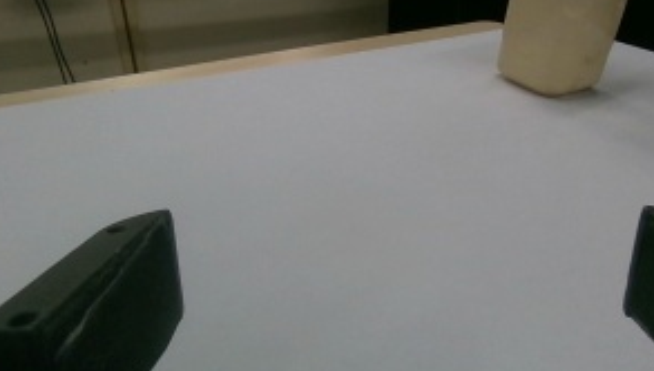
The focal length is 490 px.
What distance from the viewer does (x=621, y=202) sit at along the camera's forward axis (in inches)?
11.64

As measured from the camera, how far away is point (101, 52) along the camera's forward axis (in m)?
1.415

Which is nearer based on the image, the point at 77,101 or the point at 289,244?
the point at 289,244

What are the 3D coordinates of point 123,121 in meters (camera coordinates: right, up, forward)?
(-0.150, 0.047, 0.370)

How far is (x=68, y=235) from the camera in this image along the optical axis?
0.256 meters

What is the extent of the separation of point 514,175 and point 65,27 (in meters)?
1.366

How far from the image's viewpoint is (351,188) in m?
0.301

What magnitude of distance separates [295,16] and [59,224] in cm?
155.0

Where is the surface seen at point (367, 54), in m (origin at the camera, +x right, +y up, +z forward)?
(0.045, 0.142, 0.529)

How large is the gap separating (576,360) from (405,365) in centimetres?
7.3

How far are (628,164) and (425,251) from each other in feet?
0.638

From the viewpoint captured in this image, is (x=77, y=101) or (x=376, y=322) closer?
(x=376, y=322)

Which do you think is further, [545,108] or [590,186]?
[545,108]

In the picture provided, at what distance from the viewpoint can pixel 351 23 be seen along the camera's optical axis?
1.823m

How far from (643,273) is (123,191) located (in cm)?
27.2

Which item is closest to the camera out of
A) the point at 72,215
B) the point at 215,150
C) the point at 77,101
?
the point at 72,215

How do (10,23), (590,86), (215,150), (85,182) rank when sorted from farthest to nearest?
1. (10,23)
2. (590,86)
3. (215,150)
4. (85,182)

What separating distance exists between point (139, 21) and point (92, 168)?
128.3 centimetres

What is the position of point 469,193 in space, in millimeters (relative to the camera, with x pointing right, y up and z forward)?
(90, -5, 299)

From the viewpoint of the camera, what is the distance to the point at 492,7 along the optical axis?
4.117 ft

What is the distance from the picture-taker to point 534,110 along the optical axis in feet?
1.364

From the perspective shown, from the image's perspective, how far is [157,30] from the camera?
4.858ft

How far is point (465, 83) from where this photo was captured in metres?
0.463
